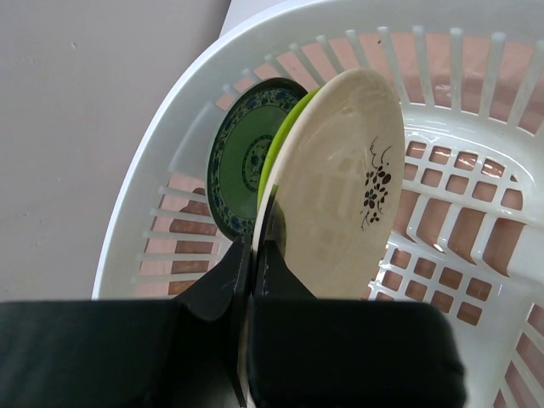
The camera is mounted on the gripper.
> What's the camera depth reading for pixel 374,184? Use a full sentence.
The camera sees pixel 374,184 at a depth of 21.9 cm.
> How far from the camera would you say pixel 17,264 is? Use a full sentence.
The distance from the camera to pixel 17,264 comes out to 38.7 cm.
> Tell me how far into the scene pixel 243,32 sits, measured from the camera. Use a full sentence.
The range from the camera to pixel 243,32 is 23.9 cm.
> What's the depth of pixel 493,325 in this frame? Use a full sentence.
The camera sees pixel 493,325 at a depth of 26.4 cm.
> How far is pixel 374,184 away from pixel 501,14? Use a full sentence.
A straight line from pixel 374,184 to pixel 501,14 would be 10.9 cm long.
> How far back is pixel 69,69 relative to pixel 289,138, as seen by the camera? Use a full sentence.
Pixel 69,69 sits deeper in the scene than pixel 289,138, by 23.7 cm.
